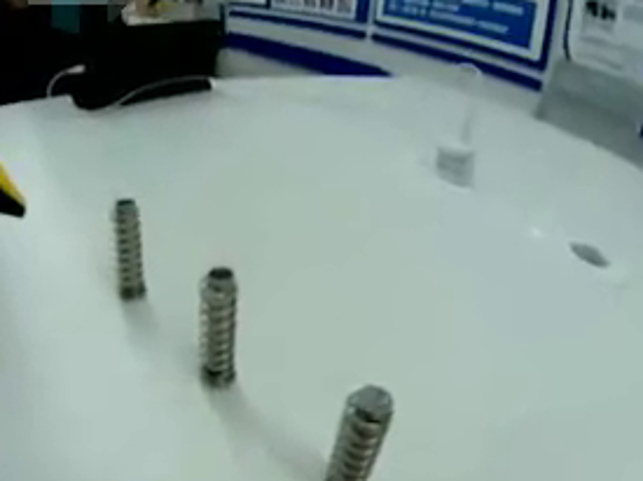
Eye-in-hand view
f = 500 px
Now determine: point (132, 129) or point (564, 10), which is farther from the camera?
point (564, 10)
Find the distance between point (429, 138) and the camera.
around 65.8 cm
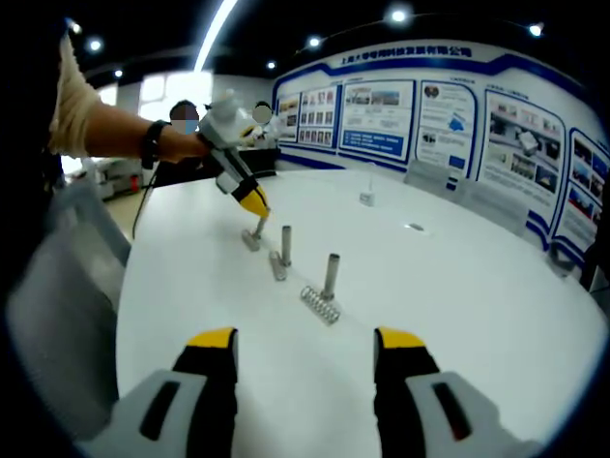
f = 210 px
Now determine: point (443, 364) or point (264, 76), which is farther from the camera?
point (264, 76)
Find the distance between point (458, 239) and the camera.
around 41.1 cm
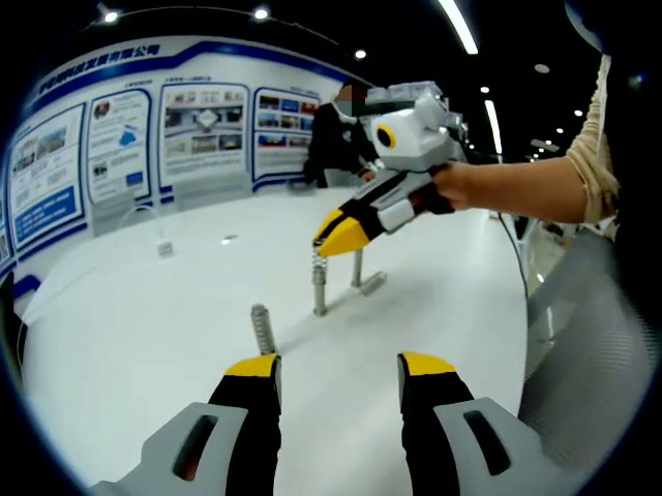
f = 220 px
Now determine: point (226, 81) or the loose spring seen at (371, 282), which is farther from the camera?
point (226, 81)
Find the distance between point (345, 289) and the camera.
around 30.2 cm
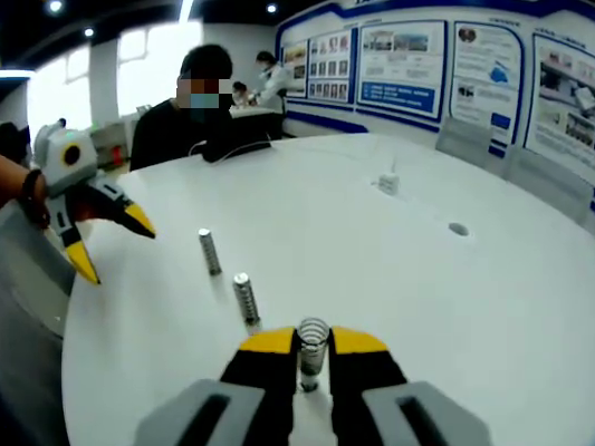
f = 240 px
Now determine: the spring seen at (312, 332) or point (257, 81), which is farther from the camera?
point (257, 81)
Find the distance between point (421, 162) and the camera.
around 67.1 cm
